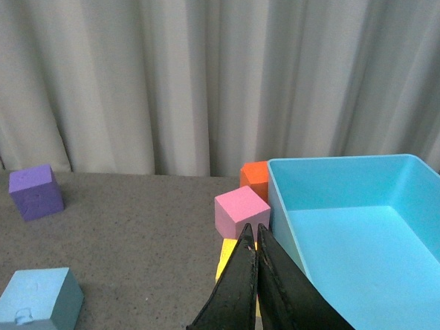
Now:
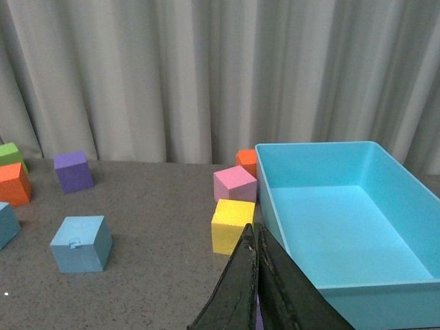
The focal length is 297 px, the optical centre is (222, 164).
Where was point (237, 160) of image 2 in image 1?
[243, 175]
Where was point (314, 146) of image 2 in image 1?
[338, 160]
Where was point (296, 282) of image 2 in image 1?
on the gripper
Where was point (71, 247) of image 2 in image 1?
[18, 323]
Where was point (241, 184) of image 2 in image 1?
[250, 215]
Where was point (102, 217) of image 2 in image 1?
[66, 269]
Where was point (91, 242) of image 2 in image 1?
[48, 315]
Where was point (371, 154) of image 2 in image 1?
[410, 170]
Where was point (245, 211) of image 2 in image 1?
hidden
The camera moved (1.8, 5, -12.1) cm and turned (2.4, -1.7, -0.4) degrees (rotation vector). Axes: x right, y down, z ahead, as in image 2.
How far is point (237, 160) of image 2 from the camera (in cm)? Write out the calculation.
Match in image 1: (243, 175)
Lens distortion: small
Corrected for the turn = (243, 175) rotated by (-2.4, 1.7, 0.4) degrees = (252, 188)
Parallax in y = 188 − 160 = 28 px
Pixels from centre = 188 − 164 = 24 px
Depth = (focal length × move down − pixels from centre × move ahead) / parallax = (297 × 5 − 24 × (-12.1)) / 28 = (1485 − (-290.4)) / 28 = 1775.4 / 28 = 63.4 cm
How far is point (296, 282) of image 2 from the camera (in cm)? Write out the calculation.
Match in image 1: it moves with the camera, so can't triangulate
Depth by eye ≈ 7.2 cm
